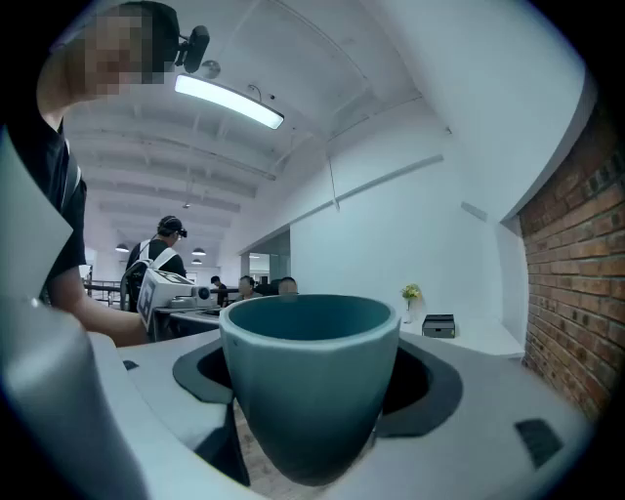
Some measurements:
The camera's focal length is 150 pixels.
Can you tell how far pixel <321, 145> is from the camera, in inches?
78.8 in.

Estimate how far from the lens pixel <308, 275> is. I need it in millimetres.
2094 mm.

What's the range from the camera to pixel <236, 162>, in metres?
2.385 m.

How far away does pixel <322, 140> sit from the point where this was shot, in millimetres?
1929 mm.

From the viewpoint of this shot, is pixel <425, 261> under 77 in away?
Yes.

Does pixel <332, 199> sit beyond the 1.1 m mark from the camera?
Yes.

